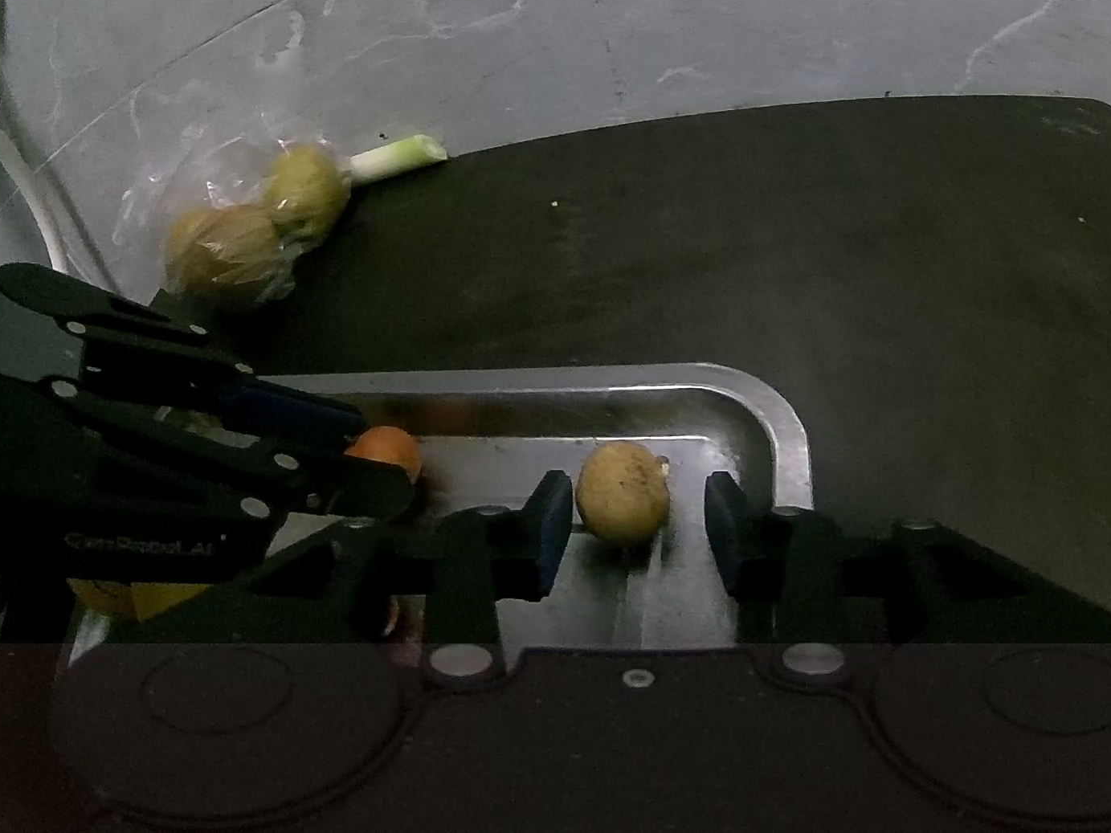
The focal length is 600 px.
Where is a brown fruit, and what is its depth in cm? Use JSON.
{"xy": [621, 502], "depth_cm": 15.3}
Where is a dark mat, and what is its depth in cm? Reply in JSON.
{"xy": [792, 238], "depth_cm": 24.9}
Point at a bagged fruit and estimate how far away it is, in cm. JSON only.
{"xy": [253, 226], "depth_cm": 28.5}
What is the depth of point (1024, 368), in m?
0.186
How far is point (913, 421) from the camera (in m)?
0.184
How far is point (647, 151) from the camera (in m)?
0.313
